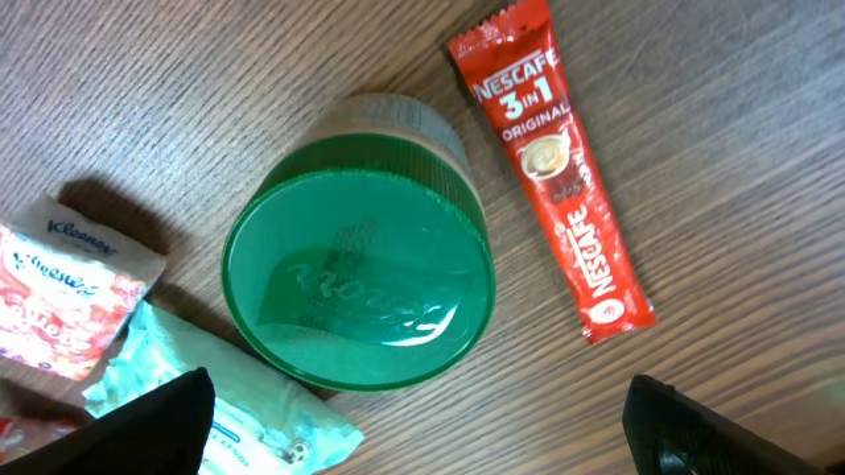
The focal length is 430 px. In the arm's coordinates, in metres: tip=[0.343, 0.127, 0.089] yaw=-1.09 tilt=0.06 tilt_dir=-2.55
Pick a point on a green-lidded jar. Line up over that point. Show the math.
Green-lidded jar: pixel (358, 244)
Going straight down, the gripper lands at: (417, 345)
Gap right in the image ≈ -0.013 m
Gap up in the image ≈ 0.028 m
Image right, in the arm's axes = (cos(yaw), sin(yaw)) = (cos(-1.09), sin(-1.09)) = (0.462, -0.887)
Image up, in the arm's axes = (-sin(yaw), cos(yaw)) = (0.887, 0.462)
Move = gap right × image right + gap up × image up = -0.013 × (0.462, -0.887) + 0.028 × (0.887, 0.462) = (0.019, 0.024) m
Target = tip + move = (0.343, 0.127) + (0.019, 0.024) = (0.362, 0.151) m
Distance to move = √(0.019² + 0.024²) = 0.031 m
Lined up already (within 0.02 m)? 0.031 ≥ 0.02, so no
